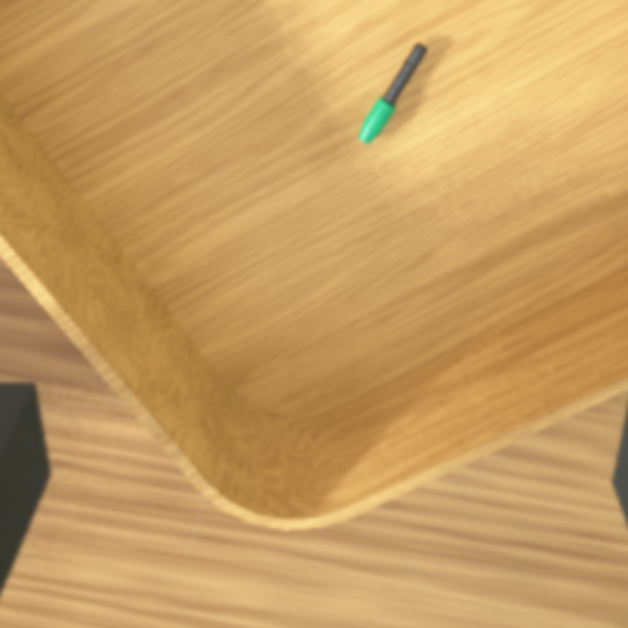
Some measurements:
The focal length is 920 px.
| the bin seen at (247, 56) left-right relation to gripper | left |
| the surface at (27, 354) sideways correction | left by 0.165 meters |
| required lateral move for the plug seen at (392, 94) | right |
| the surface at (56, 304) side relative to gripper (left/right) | left |
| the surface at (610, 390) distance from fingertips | 0.274 meters |
